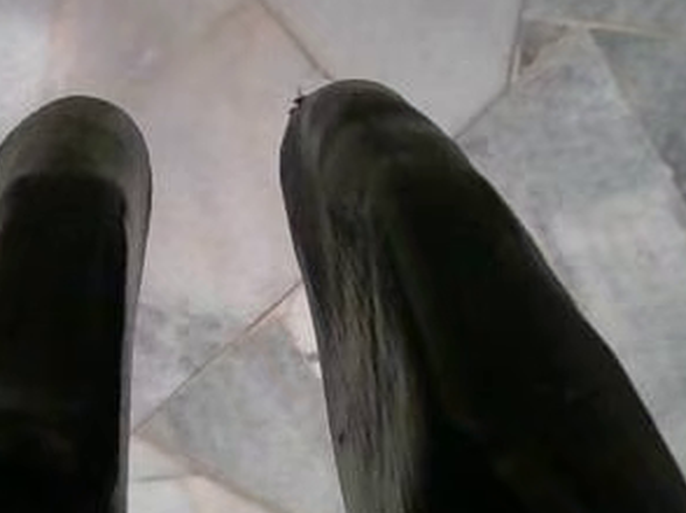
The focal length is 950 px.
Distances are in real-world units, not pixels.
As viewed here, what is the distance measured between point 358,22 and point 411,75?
0.170 ft

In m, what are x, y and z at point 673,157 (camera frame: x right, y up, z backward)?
(0.230, 0.071, -0.711)

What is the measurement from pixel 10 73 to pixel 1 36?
2.4 centimetres

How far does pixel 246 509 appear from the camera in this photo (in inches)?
26.83

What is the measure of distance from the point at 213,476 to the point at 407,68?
312 millimetres

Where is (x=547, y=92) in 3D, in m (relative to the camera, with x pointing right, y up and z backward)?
(0.137, 0.114, -0.674)

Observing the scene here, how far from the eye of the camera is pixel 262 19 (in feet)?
1.996

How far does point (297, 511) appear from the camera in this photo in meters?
0.692

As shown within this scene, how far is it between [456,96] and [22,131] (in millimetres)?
588

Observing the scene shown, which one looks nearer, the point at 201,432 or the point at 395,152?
the point at 395,152

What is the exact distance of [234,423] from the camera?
0.662 meters

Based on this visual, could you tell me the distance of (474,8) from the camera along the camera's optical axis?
0.646 metres

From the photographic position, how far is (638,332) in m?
0.735

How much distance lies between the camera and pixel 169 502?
664 mm

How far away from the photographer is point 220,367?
64.9 cm

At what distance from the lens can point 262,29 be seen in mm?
609

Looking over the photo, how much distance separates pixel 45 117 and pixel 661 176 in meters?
0.675

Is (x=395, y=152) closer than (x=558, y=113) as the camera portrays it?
Yes

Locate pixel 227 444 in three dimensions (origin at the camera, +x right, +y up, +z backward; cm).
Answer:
(-8.2, -13.1, -66.5)
